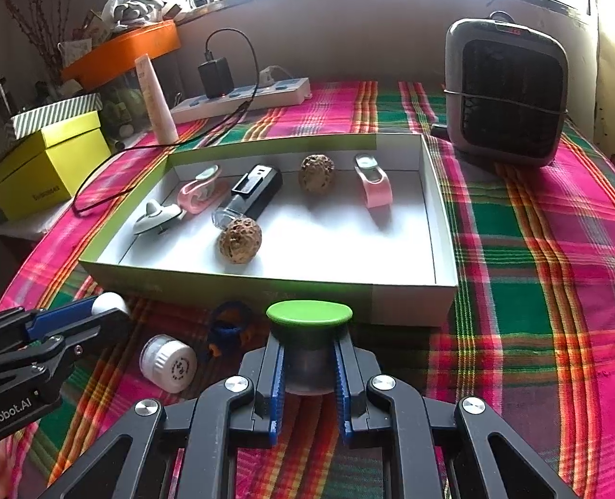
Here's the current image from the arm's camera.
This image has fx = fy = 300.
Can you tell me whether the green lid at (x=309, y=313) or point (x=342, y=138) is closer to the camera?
The green lid at (x=309, y=313)
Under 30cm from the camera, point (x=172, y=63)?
No
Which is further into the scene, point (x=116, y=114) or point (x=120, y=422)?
Point (x=116, y=114)
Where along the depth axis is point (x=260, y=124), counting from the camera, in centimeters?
About 36.1cm
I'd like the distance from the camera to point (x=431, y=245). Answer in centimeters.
About 17.3cm
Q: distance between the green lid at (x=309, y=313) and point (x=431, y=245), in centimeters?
About 10.3cm
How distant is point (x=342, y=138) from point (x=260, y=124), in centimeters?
About 18.0cm
